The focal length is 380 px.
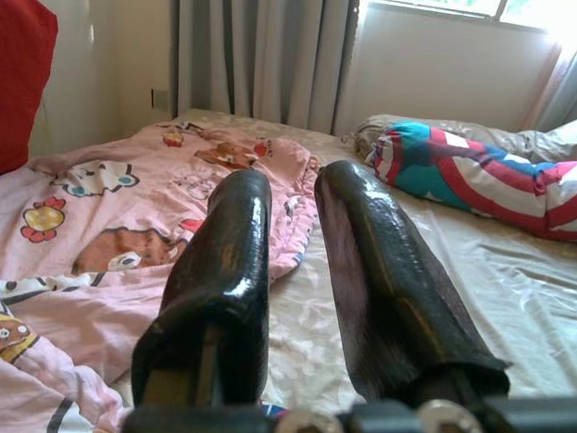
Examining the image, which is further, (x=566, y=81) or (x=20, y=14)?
(x=566, y=81)

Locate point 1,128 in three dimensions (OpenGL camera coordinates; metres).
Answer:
(-0.600, 0.185, -0.759)

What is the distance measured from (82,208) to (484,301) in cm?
81.3

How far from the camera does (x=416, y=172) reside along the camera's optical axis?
3.420 feet

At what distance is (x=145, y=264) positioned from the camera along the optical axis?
62.2 cm

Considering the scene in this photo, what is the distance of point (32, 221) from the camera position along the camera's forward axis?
67.1 cm

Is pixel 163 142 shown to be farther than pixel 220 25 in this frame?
No

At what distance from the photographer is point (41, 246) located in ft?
2.052

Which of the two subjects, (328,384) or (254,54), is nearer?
(328,384)

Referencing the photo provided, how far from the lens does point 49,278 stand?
0.541 meters

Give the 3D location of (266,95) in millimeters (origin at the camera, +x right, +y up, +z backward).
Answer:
(-91, 488, -1479)

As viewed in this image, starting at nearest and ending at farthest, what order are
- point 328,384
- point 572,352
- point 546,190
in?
1. point 328,384
2. point 572,352
3. point 546,190

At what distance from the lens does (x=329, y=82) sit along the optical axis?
142.0 centimetres

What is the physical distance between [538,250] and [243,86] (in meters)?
1.154

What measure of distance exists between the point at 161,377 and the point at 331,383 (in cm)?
48.7

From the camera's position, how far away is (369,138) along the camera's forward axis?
125.0 cm

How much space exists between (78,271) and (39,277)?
2.07 inches

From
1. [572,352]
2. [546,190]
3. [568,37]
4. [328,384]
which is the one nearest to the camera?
[328,384]

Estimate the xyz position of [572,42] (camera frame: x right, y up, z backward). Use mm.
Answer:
(924, 568, -1195)

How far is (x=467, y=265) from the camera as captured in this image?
81.2cm

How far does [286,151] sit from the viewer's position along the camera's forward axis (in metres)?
1.087

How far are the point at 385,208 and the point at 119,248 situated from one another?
663mm

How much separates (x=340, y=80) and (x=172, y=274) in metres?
1.465
